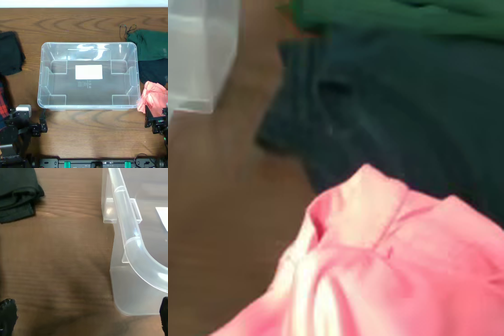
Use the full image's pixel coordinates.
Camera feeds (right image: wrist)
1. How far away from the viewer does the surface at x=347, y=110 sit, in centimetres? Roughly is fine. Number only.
28
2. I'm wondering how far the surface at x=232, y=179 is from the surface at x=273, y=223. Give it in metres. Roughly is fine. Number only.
0.03
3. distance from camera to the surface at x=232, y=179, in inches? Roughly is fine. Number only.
11
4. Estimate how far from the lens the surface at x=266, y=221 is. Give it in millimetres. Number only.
266
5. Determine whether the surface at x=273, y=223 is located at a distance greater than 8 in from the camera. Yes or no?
Yes
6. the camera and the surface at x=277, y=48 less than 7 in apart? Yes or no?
No
